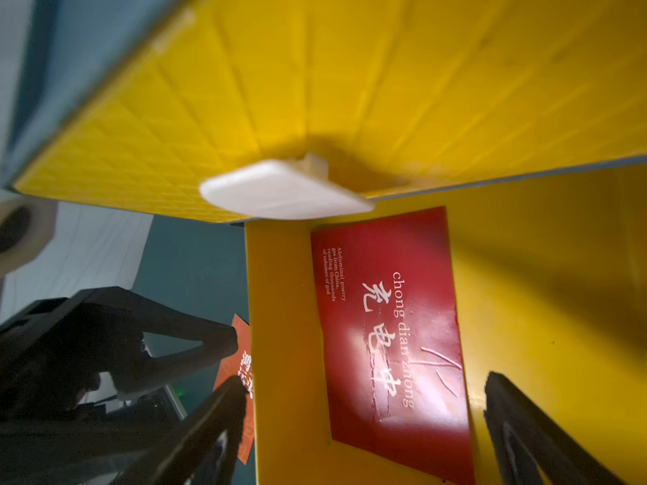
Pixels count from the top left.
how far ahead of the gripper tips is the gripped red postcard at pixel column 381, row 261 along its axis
about 10 centimetres

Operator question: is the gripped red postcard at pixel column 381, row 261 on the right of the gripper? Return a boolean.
true

